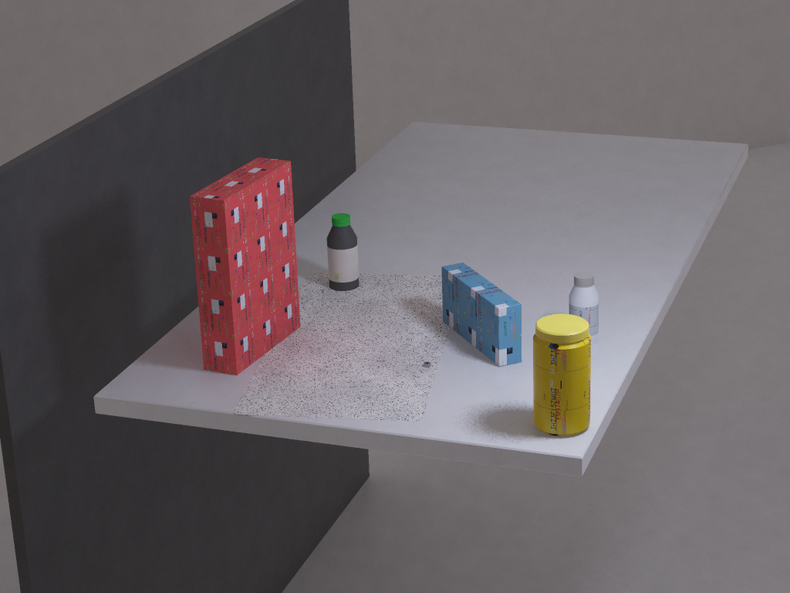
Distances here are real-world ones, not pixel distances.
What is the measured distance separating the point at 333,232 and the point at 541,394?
623mm

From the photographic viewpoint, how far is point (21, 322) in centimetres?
252.7

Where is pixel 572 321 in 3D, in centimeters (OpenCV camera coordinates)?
(23.4, 3.3, 227.5)

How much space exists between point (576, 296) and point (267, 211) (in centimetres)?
47.2

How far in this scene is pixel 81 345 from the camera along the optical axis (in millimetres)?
2703

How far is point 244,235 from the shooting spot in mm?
2476

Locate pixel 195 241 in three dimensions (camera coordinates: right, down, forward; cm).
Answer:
(-28.4, -7.9, 245.7)

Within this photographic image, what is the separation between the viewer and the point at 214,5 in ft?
17.427

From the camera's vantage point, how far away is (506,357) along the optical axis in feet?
8.225

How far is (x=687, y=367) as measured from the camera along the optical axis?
4.597 m

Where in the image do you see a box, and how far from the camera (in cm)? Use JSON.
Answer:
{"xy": [245, 264], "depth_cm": 248.9}

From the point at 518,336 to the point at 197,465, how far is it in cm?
88.4

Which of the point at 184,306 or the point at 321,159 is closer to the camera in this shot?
the point at 184,306

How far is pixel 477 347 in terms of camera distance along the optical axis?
2.565m

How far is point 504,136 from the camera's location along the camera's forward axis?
357.7 centimetres

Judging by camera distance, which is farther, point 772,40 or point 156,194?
point 772,40

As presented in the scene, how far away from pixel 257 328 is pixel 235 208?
0.202 meters

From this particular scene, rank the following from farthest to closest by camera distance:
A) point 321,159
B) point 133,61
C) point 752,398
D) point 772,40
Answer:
point 772,40 → point 133,61 → point 752,398 → point 321,159
